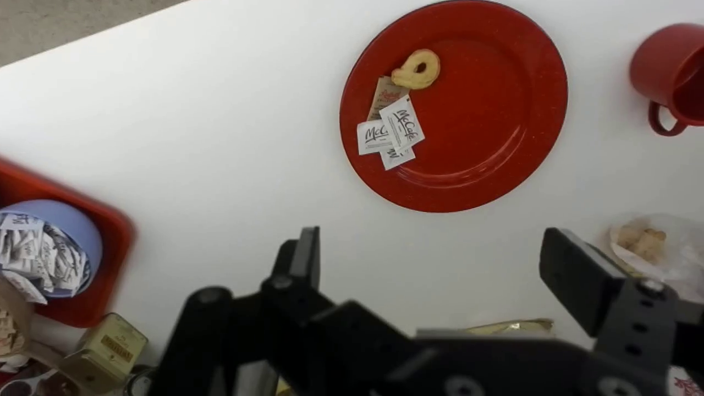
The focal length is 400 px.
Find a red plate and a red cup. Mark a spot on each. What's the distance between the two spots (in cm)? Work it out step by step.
Red plate: pixel (492, 105), depth ≈ 48.2 cm
Red cup: pixel (668, 58), depth ≈ 39.4 cm
Gap across the image ≈ 14.3 cm
Depth gap = 48.2 - 39.4 = 8.8 cm
Distance = √(gap across the image² + depth gap²) = √(14.3² + 8.8²) = 16.8 cm
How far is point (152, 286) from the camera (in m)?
0.66
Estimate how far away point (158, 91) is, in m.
0.49
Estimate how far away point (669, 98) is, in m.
0.39
